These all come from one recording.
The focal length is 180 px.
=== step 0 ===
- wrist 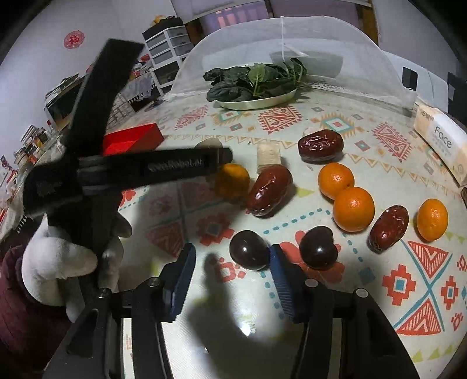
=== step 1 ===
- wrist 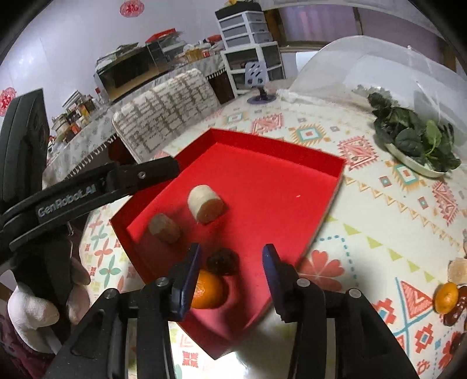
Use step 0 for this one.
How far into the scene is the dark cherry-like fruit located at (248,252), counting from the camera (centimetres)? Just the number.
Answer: 11.2
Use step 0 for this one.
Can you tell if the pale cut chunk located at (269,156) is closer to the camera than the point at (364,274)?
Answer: no
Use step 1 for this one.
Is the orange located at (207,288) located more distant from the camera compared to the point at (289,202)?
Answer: no
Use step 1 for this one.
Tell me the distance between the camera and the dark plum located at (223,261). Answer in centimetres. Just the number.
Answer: 15.2
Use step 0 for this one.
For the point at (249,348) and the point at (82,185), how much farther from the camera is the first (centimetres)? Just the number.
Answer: 2.6
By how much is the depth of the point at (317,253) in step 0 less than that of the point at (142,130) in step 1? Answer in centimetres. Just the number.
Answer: 41.3
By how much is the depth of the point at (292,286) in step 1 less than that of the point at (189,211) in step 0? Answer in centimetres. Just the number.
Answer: 10.0
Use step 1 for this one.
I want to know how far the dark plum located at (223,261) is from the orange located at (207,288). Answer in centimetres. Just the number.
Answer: 2.8
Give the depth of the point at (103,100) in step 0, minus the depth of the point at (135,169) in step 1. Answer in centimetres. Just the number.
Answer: -4.0
